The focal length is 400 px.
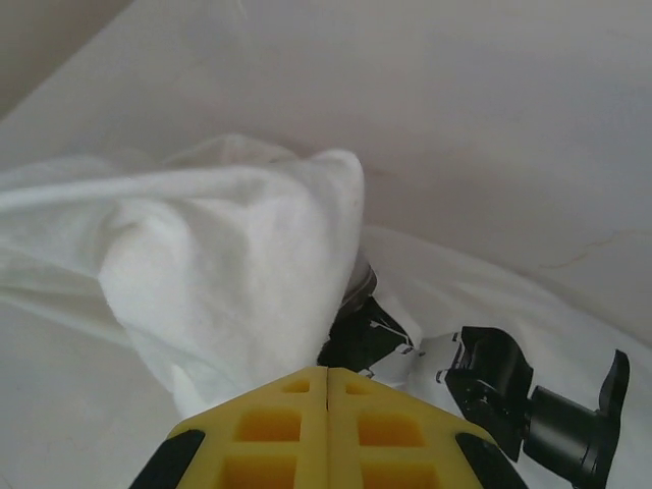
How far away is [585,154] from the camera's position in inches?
11.83

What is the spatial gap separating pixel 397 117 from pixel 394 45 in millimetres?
92

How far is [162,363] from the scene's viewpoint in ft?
0.52

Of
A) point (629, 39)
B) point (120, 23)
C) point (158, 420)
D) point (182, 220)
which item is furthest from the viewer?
point (120, 23)

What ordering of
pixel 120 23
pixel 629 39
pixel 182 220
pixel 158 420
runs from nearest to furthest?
pixel 182 220
pixel 158 420
pixel 629 39
pixel 120 23

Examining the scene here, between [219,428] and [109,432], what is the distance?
28.9 centimetres

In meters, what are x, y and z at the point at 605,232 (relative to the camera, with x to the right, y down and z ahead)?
(0.194, -0.008, 0.273)

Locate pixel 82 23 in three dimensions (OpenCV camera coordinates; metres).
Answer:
(-0.352, -0.321, 0.576)

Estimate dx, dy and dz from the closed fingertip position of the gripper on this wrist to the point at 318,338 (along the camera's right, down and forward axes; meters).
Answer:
(-0.003, 0.001, 0.055)

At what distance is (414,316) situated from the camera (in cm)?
27.8

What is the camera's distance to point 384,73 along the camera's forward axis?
1.248 ft

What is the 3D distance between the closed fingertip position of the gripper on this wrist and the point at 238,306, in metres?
0.06

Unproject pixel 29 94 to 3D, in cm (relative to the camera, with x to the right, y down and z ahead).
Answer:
(-37.8, -19.3, 50.8)

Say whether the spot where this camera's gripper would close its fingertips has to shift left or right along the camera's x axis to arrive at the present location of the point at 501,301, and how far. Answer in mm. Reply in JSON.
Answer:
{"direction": "right", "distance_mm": 119}

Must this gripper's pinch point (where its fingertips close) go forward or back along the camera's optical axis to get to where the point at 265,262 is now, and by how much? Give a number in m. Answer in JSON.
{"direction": "forward", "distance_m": 0.052}

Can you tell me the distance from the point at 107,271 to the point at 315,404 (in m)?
0.11

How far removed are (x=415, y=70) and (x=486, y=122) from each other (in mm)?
89

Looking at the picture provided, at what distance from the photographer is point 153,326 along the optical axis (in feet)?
0.46

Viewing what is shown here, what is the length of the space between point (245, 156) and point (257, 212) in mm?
243

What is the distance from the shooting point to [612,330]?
24.8 centimetres

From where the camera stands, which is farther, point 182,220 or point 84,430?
point 84,430

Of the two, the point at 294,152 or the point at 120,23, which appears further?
the point at 120,23

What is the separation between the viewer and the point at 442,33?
1.263ft

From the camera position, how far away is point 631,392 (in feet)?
0.76

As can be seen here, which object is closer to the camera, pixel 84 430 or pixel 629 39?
pixel 84 430

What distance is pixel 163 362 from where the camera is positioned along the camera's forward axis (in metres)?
0.16

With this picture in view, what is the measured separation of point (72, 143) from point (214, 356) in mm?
418
